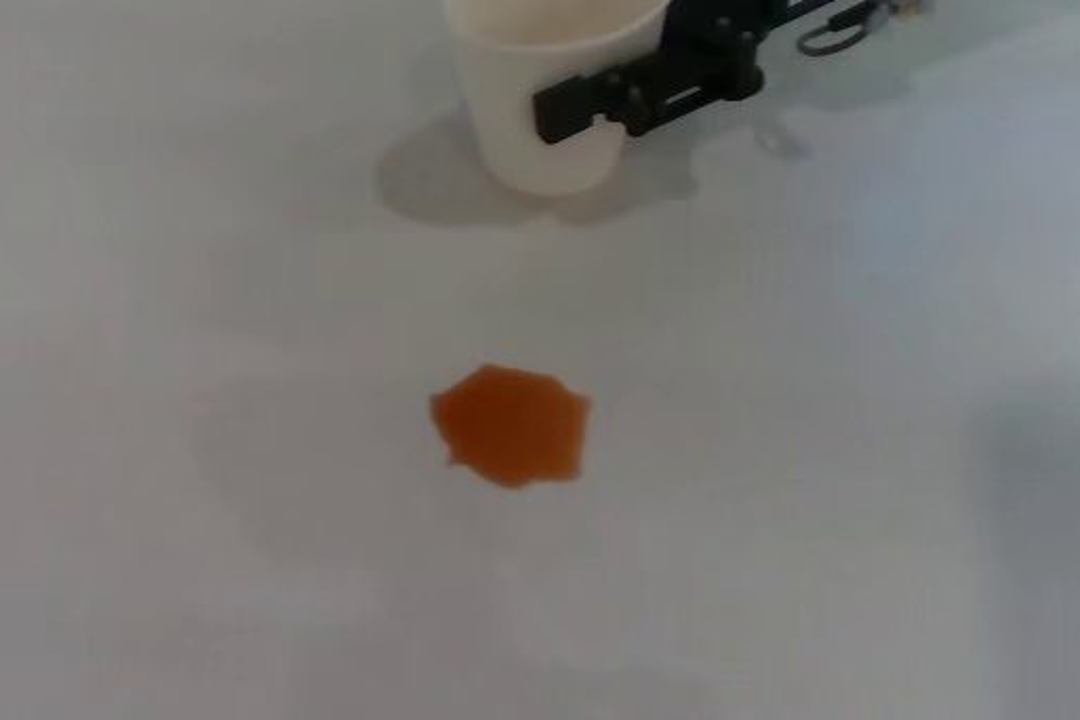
[request] For a loop over y counting up from 0 in top-left-origin pixel coordinates, which is reached first, the cup or the stain?
[reply] The cup
[request] Turn the image upside down: which of the cup or the stain would now appear lower?
[reply] The cup
